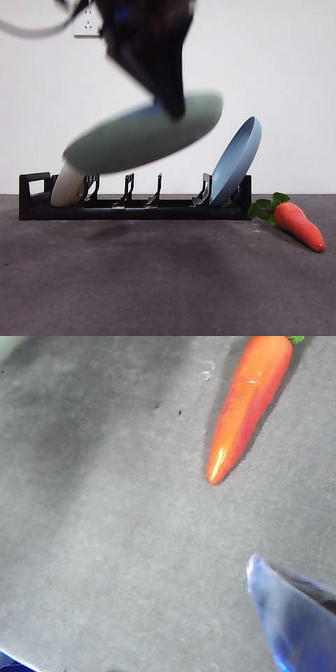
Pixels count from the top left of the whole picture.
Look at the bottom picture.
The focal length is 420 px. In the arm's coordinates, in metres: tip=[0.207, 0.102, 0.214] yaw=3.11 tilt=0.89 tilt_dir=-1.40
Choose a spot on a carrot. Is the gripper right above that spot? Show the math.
Carrot: at (249, 405)
Where the gripper would land: (171, 650)
Error right in the picture ≈ 0.078 m
Error up in the picture ≈ 0.182 m
Picture right, in the arm's axes = (cos(yaw), sin(yaw)) = (cos(3.11), sin(3.11)) = (-1.000, 0.032)
Picture up, in the arm's axes = (-sin(yaw), cos(yaw)) = (-0.032, -1.000)
Move = error right * picture right + error up * picture up = 0.078 * (-1.000, 0.032) + 0.182 * (-0.032, -1.000) = (-0.084, -0.180) m
Target = tip + move = (0.207, 0.102) + (-0.084, -0.180) = (0.123, -0.078) m
Distance to move = sqrt((-0.084)^2 + (-0.180)^2) = 0.199 m
Lined up (within 0.02 m)? 0.199 >= 0.02, so no
